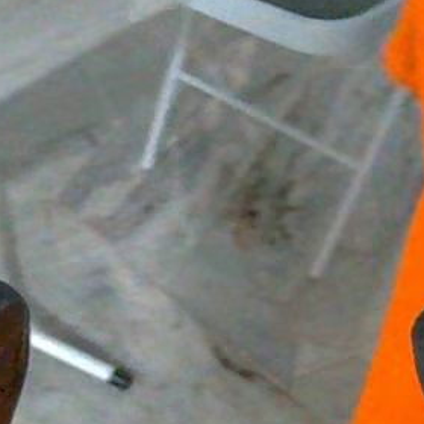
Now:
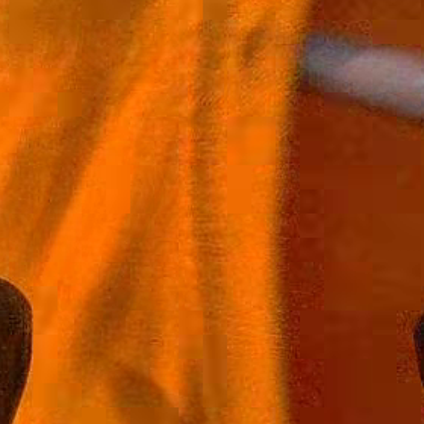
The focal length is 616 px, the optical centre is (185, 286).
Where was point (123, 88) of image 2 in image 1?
out of view
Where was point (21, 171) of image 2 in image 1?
out of view
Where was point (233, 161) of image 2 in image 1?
out of view
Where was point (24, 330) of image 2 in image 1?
on the gripper
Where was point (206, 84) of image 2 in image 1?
out of view
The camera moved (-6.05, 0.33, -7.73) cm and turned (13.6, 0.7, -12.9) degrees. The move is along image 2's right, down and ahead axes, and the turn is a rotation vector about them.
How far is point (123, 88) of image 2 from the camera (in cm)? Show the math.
In image 1: out of view, so can't triangulate
Estimated depth ≈ 9.5 cm
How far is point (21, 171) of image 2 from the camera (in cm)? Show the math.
In image 1: out of view, so can't triangulate
Estimated depth ≈ 10.8 cm
